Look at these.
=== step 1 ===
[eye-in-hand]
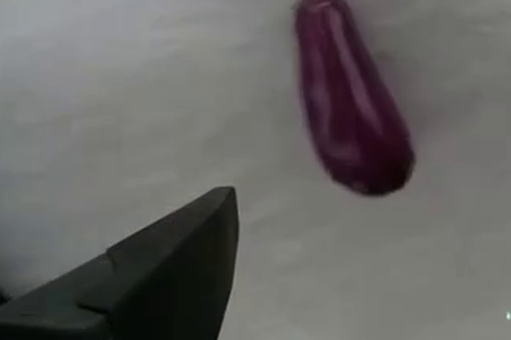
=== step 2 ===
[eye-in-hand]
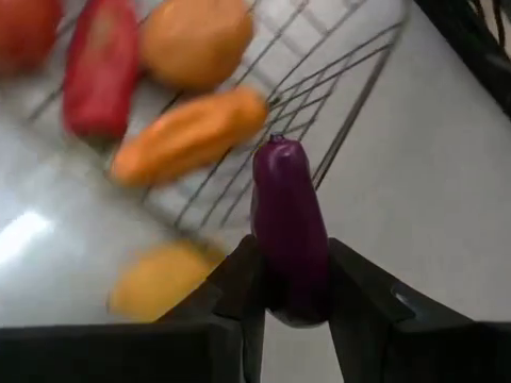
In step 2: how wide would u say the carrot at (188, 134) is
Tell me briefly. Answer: Close to 4.1 cm.
